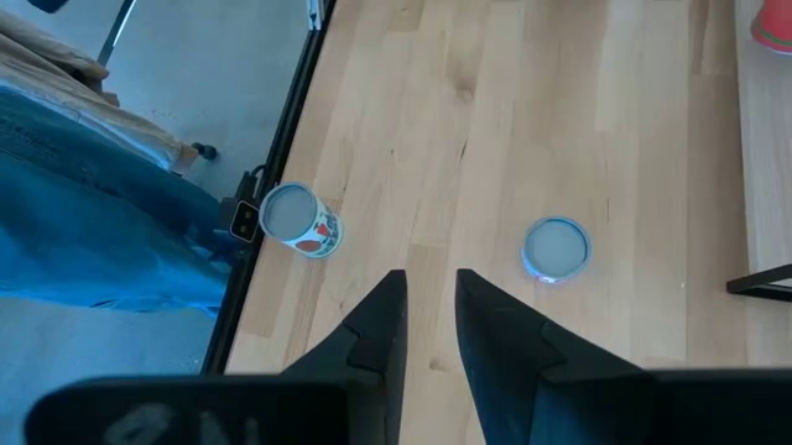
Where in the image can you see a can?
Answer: x=556, y=247
